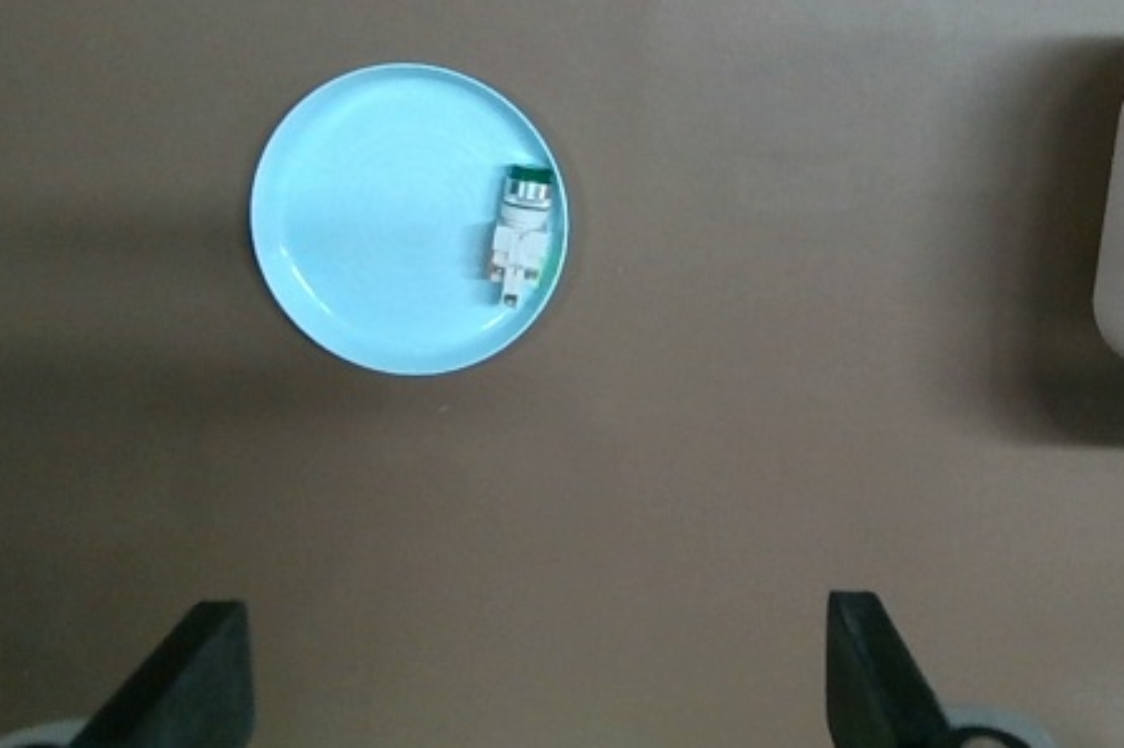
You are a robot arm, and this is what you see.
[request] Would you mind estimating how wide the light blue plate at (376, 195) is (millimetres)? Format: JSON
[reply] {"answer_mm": 186}
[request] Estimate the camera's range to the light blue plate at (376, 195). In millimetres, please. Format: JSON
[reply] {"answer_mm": 582}
